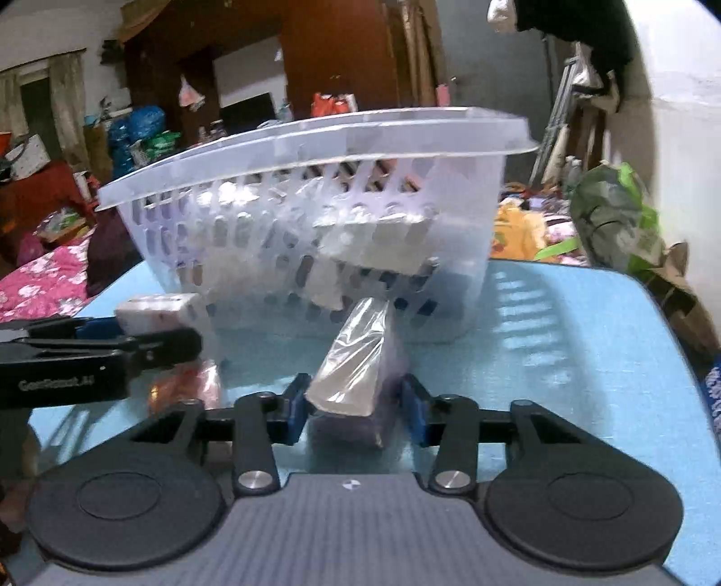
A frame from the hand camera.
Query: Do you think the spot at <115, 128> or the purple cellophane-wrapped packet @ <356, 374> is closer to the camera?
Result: It looks like the purple cellophane-wrapped packet @ <356, 374> is nearer.
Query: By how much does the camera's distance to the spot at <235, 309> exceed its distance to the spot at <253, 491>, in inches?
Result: The spot at <235, 309> is farther by 6.8 inches.
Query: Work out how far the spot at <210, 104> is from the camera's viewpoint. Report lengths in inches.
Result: Approximately 102.6 inches.
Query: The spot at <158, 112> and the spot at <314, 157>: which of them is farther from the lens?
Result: I'd go with the spot at <158, 112>.
